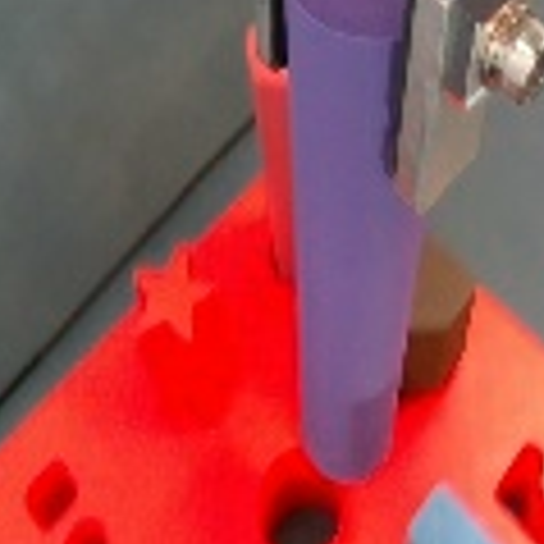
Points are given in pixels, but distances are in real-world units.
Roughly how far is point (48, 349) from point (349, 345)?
24.7 centimetres

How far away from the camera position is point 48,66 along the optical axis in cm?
38.7

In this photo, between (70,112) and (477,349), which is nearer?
(477,349)

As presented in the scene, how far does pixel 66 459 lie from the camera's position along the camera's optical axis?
12.36 inches

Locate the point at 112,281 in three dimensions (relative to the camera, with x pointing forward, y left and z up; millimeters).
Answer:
(412, 90, -4)

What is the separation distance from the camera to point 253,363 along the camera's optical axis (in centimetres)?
32.5

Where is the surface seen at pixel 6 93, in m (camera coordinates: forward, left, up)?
(0.378, 0.137, 0.070)

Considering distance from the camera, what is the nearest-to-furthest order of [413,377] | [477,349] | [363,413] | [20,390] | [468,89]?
[468,89] → [363,413] → [413,377] → [477,349] → [20,390]

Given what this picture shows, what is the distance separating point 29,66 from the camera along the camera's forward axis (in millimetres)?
382

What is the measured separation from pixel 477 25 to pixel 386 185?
1.85 inches

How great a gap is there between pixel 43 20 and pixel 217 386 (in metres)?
0.18

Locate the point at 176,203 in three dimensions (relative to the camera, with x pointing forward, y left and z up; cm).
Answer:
(43.1, 5.7, 3.1)

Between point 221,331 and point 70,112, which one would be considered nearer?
point 221,331

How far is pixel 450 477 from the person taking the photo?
29.3 centimetres

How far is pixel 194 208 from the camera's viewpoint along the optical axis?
1.406 ft

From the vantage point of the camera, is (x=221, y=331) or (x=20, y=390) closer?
(x=221, y=331)

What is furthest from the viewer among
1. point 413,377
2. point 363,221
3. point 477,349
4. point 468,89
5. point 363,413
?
point 477,349

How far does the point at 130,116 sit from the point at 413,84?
1.011 ft

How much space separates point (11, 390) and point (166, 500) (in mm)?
130

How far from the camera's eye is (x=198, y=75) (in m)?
0.43

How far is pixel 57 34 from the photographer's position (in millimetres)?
388

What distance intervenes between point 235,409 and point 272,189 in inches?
2.91

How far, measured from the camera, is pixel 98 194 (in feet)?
1.32
